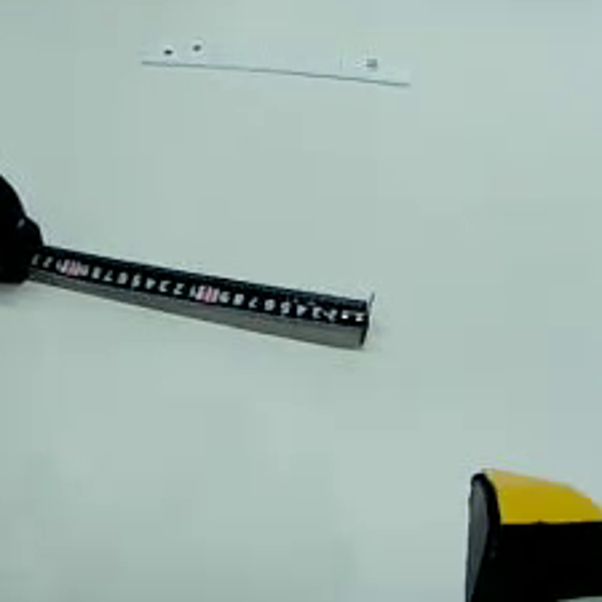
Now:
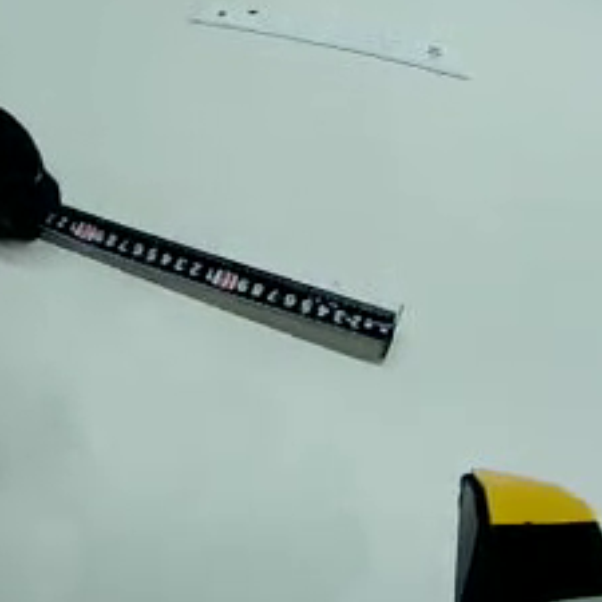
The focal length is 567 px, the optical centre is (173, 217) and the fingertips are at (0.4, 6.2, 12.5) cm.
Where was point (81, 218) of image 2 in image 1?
[65, 255]
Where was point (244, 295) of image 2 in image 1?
[227, 306]
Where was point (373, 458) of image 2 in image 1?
[366, 440]
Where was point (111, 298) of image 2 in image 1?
[100, 326]
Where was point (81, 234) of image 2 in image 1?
[67, 270]
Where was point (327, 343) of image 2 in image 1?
[308, 339]
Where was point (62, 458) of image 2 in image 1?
[57, 478]
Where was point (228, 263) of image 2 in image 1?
[209, 279]
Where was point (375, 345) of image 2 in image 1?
[353, 334]
